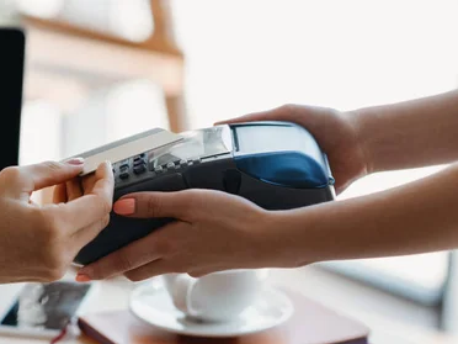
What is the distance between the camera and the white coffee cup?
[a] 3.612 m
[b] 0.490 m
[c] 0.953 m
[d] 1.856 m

[c] 0.953 m

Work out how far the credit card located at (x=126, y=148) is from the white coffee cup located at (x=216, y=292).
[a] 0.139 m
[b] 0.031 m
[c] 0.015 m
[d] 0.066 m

[a] 0.139 m

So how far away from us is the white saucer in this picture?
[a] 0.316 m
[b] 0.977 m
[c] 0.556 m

[b] 0.977 m

